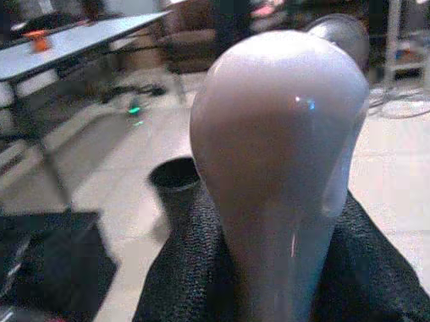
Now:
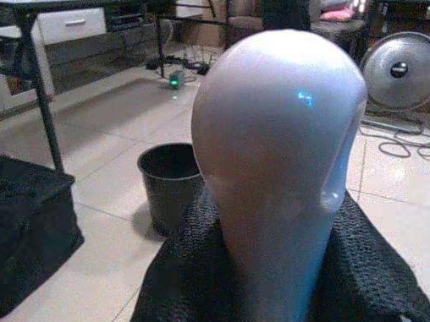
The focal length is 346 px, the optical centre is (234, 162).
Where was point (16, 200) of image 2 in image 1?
[65, 241]
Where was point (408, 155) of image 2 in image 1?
hidden
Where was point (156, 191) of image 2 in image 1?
[170, 203]
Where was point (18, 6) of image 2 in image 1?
[12, 79]
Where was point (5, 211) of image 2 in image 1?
[61, 251]
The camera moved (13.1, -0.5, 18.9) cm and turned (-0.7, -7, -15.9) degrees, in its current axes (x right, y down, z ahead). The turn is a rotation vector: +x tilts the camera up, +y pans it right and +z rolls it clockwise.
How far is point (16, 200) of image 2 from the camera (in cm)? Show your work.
Match in image 1: (65, 241)
Lens distortion: small
With the camera's turn undone = (65, 241) rotated by (0.7, 7, 15.9) degrees = (101, 192)
Shift in x = 101 - 16 = 85 px
Pixels from centre = 101 - 234 = -133 px
Depth = (focal length · move right - pixels from centre · move ahead) / shift = (346 · 13.1 - (-133) · 18.9) / 85 = (4532.6 - (-2513.7)) / 85 = 7046.3 / 85 = 82.9 cm
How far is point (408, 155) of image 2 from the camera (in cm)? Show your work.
Match in image 1: hidden, so can't triangulate
Depth ≈ 161.1 cm
